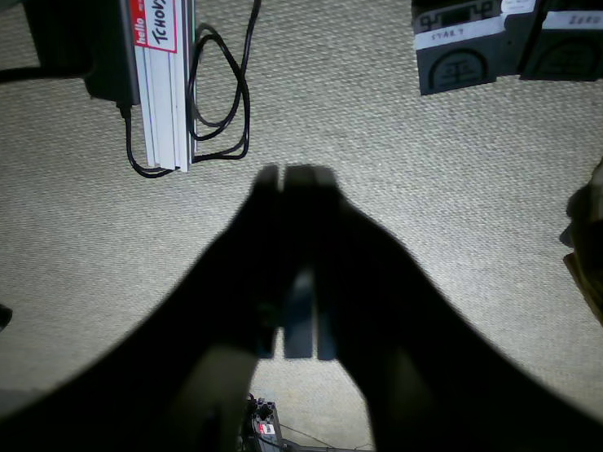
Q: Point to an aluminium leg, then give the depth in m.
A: [164, 51], 0.523 m
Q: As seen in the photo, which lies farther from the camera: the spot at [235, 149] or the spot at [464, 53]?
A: The spot at [235, 149]
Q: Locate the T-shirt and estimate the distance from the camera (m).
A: Not in frame
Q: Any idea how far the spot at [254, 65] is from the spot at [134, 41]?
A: 0.148 m
